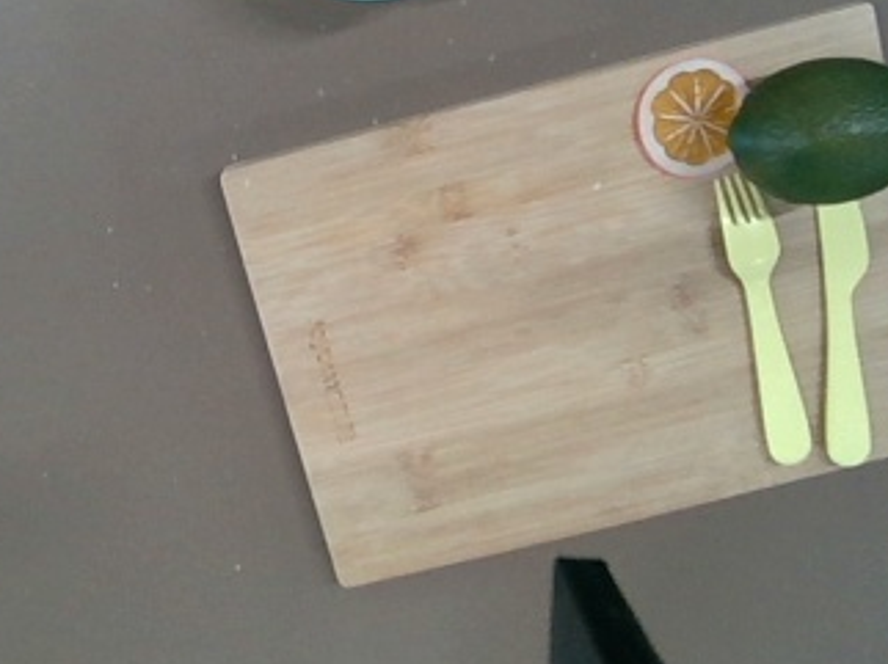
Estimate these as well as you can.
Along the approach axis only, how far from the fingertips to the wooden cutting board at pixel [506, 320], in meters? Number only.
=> 0.377
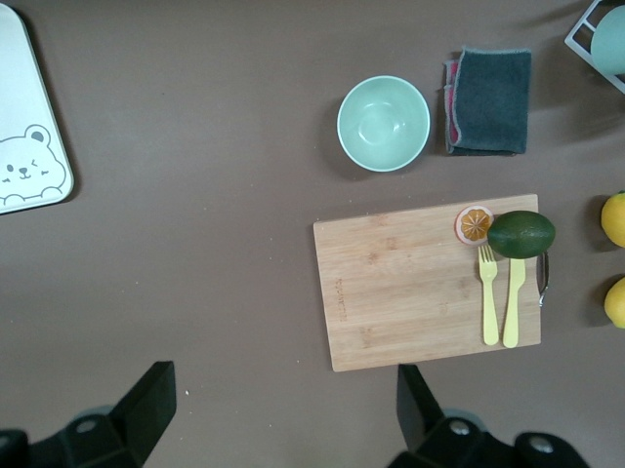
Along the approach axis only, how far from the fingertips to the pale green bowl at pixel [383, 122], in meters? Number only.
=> 0.382
